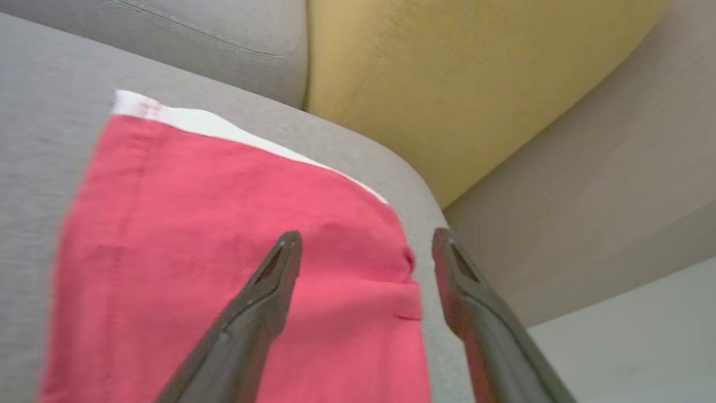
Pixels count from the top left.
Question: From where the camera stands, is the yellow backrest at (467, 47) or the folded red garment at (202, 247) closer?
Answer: That's the folded red garment.

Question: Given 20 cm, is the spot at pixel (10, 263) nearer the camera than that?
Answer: Yes

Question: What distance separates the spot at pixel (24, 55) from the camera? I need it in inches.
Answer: Roughly 8 in.

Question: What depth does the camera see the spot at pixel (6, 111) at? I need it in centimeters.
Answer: 16 cm.

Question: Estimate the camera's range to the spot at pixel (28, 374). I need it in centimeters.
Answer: 11 cm, roughly.

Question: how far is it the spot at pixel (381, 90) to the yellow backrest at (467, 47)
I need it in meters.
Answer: About 0.10 m apart.

